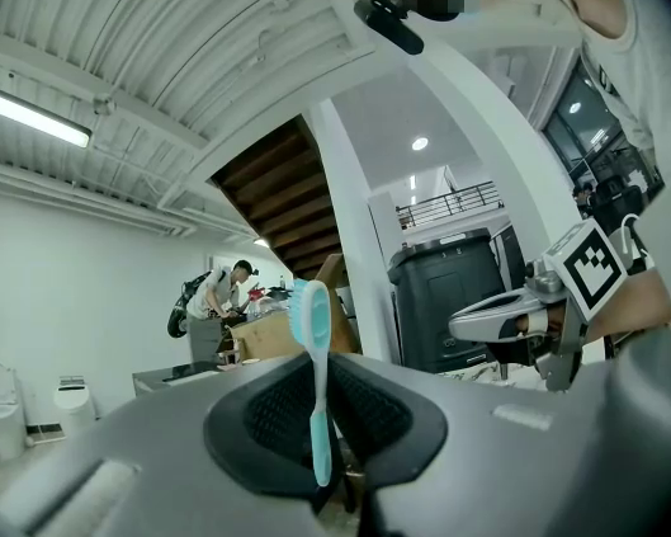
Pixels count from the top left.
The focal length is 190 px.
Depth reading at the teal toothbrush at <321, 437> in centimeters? 10 centimetres.
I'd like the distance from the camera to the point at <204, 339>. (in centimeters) 127 centimetres.
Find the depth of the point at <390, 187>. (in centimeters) 674 centimetres.
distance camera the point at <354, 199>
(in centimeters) 126 centimetres.
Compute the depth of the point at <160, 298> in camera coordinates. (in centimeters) 197 centimetres.
